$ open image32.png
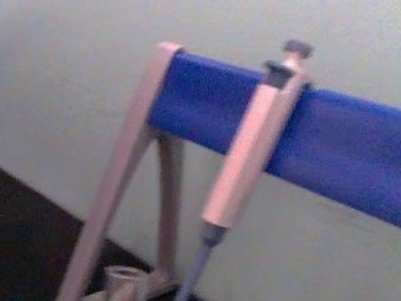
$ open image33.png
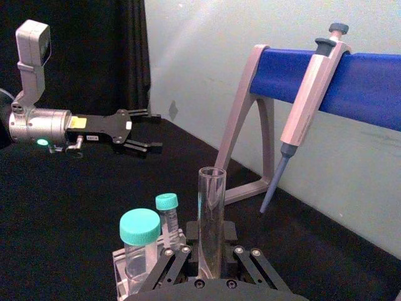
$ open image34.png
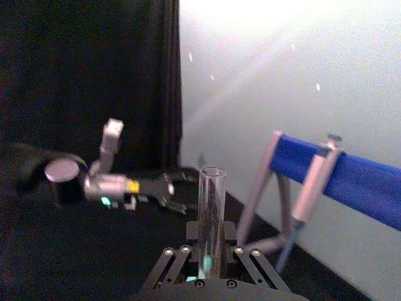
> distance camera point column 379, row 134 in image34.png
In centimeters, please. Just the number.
40.8
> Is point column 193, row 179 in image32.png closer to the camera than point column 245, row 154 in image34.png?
Yes
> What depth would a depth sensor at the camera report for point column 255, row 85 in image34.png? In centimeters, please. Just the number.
67.0
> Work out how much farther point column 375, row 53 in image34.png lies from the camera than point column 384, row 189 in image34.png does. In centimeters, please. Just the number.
9.8
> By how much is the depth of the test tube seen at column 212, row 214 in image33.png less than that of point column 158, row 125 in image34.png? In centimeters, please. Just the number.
98.1
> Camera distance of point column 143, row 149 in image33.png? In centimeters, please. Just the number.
38.1
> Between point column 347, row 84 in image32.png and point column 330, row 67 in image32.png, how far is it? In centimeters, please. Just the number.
2.2
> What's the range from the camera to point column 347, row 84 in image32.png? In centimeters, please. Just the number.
44.8
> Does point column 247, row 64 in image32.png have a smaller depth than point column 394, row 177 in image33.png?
No
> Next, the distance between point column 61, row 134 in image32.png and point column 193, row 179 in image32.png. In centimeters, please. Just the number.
25.0
